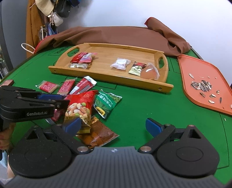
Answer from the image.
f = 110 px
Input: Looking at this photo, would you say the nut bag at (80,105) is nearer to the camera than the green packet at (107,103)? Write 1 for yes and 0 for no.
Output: 1
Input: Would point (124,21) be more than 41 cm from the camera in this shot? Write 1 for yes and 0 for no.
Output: 1
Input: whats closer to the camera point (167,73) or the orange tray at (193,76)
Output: point (167,73)
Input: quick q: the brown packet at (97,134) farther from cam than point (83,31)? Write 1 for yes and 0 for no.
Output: 0
